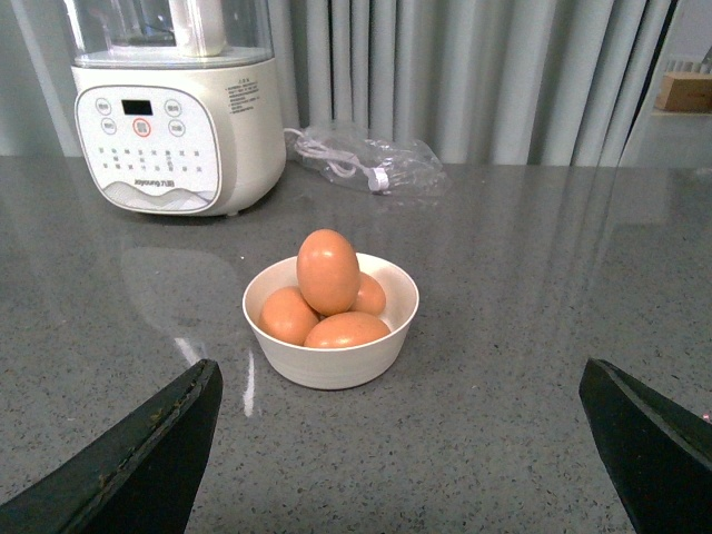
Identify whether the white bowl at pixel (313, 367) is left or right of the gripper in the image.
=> left
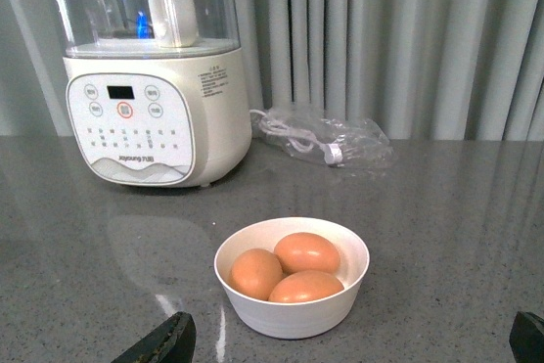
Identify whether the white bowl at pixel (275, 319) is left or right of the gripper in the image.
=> left
